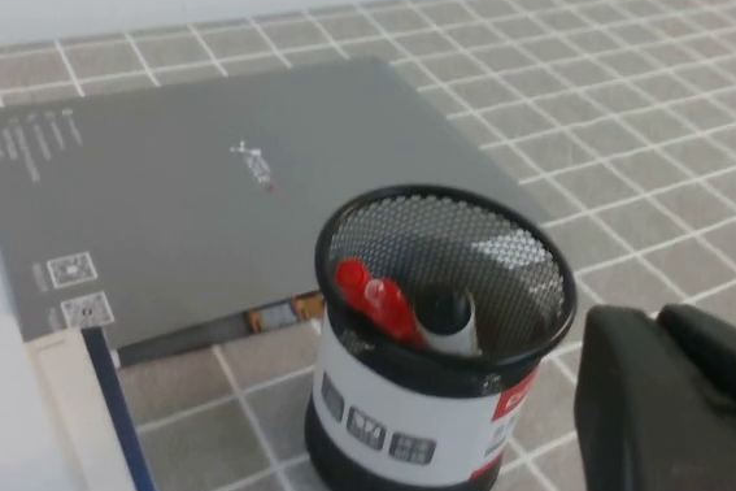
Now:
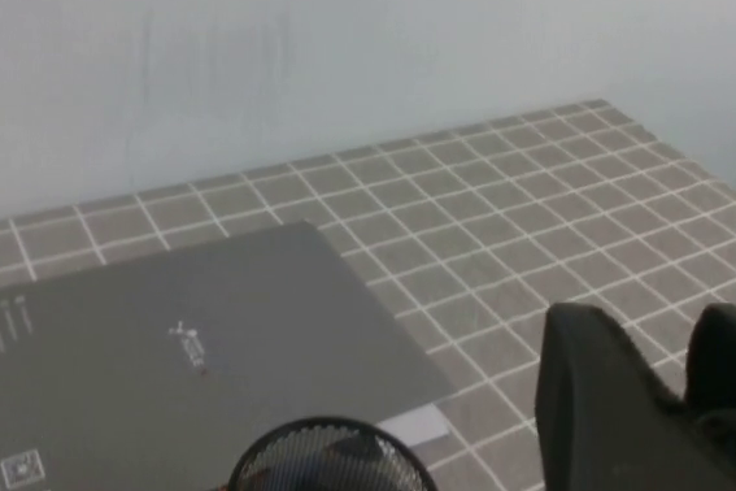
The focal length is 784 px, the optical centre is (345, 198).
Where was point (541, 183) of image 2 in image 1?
[635, 32]
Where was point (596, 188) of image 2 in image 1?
[696, 39]
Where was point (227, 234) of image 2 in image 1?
[290, 65]
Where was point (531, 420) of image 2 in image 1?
[641, 251]
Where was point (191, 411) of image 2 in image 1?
[258, 223]
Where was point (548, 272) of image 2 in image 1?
[648, 113]
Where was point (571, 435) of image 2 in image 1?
on the gripper
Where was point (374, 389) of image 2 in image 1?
hidden
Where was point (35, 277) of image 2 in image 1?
[83, 93]
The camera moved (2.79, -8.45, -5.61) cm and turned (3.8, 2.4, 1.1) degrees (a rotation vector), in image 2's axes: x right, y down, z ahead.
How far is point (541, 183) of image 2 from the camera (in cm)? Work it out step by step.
Same point in image 1: (635, 32)
Lens distortion: small
Without the rotation = (635, 32) rotated by (-3.8, -2.4, -1.1) degrees = (592, 83)
Disparity in y = 83 - 183 = -100 px
Pixels from centre = 83 - 198 = -115 px
Depth = (focal length * move down - pixels from centre * move ahead) / disparity = (784 * (-8.45) - (-115) * (-5.61)) / (-100) = (-6624.8 - 645.15) / (-100) = -7269.95 / (-100) = 72.7 cm
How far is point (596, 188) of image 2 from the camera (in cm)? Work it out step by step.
Same point in image 1: (696, 39)
Lens distortion: small
Without the rotation = (696, 39) rotated by (-3.8, -2.4, -1.1) degrees = (651, 89)
Disparity in y = 89 - 188 = -99 px
Pixels from centre = 89 - 198 = -109 px
Depth = (focal length * move down - pixels from centre * move ahead) / disparity = (784 * (-8.45) - (-109) * (-5.61)) / (-99) = (-6624.8 - 611.49) / (-99) = -7236.29 / (-99) = 73.1 cm
